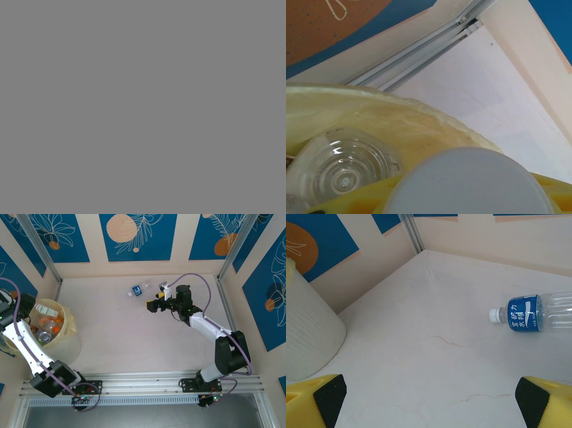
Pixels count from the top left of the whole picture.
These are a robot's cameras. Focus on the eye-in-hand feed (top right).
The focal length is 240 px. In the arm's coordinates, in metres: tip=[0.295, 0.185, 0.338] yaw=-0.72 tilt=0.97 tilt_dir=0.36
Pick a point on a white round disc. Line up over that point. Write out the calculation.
White round disc: at (473, 189)
Where the gripper would land: (343, 186)
Error right in the picture: about -0.023 m, ignoring height (the point only appears right of the landing spot because of the viewpoint)
Error up in the picture: about -0.001 m
Picture right, in the arm's axes = (cos(yaw), sin(yaw)) = (cos(-0.72), sin(-0.72)) = (0.752, -0.659)
Picture up, in the arm's axes = (-sin(yaw), cos(yaw)) = (0.659, 0.752)
Move = error right * picture right + error up * picture up = -0.023 * (0.752, -0.659) + (-0.001) * (0.659, 0.752) = (-0.018, 0.014) m
Goal = tip + move = (0.295, 0.185) + (-0.018, 0.014) = (0.277, 0.199) m
Distance to move = sqrt((-0.018)^2 + 0.014^2) = 0.023 m
Lined up before the move (within 0.02 m)? 0.023 >= 0.02, so no
